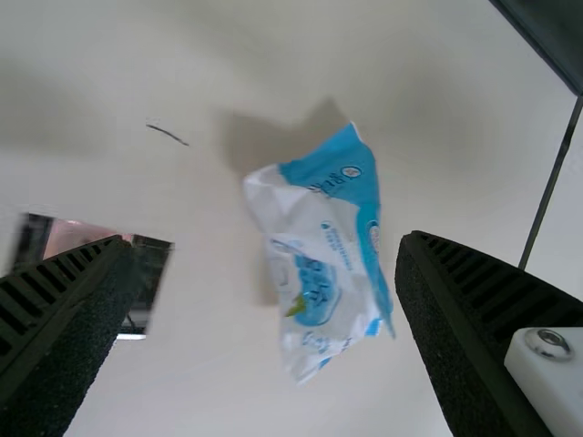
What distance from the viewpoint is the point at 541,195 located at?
0.391 m

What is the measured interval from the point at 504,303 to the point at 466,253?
2.3 cm

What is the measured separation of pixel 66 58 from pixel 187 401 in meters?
0.202

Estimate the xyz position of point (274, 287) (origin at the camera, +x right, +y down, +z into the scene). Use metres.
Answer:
(-0.011, 0.050, 0.238)

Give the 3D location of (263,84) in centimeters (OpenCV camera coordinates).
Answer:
(-1.6, -7.3, 20.2)

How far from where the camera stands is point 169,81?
6.98 inches

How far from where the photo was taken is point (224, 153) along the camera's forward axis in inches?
7.87

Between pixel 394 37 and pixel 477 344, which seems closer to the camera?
pixel 477 344

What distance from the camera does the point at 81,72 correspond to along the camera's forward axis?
158 mm

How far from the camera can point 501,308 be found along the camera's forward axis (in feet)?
0.255

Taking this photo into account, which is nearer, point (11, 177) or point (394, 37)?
point (11, 177)

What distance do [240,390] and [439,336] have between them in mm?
198

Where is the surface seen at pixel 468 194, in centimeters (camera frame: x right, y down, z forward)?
(16.1, -1.7, 32.1)

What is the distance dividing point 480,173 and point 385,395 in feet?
0.730

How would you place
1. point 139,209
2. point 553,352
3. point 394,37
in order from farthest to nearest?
point 394,37 → point 139,209 → point 553,352

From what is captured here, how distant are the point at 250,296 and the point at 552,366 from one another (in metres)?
0.188

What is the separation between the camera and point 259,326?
0.239m

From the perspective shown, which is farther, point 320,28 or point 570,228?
point 570,228

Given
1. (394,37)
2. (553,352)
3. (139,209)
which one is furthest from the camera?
(394,37)

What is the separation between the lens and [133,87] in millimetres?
170

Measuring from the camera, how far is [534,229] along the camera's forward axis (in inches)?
15.77

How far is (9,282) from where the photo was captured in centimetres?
8.2

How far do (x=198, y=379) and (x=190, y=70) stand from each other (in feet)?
0.603
